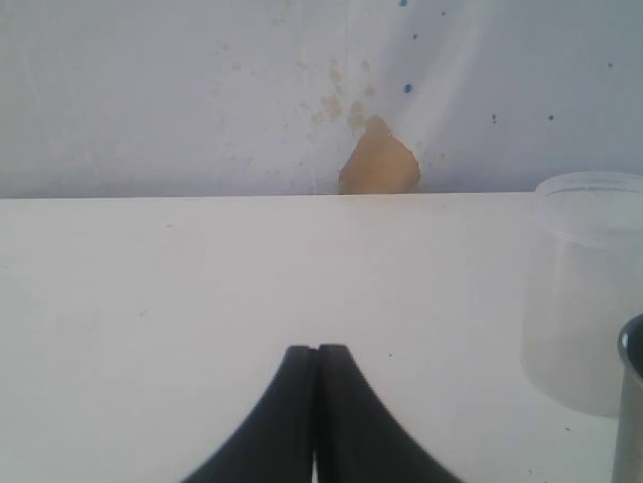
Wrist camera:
Prompt: How distant is the frosted cup from the gripper fingertips? Report lengths in centimetres.
Response: 26.0 centimetres

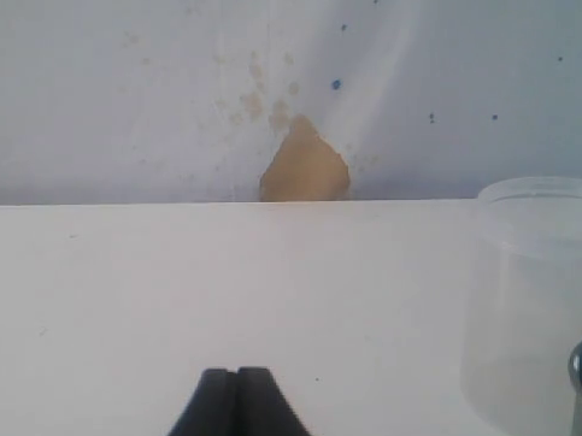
Prompt: How distant is the frosted cup from the gripper fingertips? Report lengths in centimetres.
Response: 25.9 centimetres

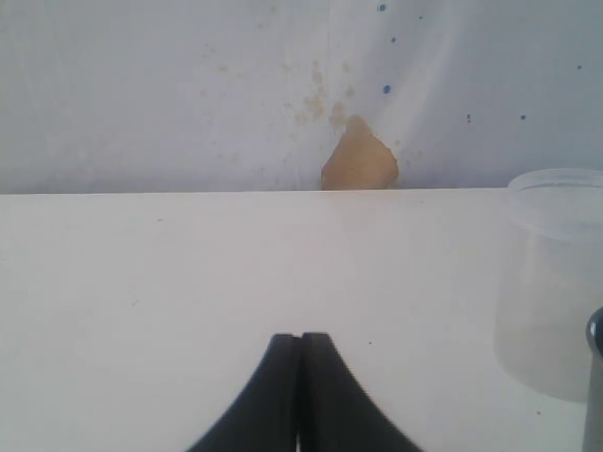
Prompt: How distant is the frosted cup from the gripper fingertips? Report lengths in centimetres.
Response: 26.3 centimetres

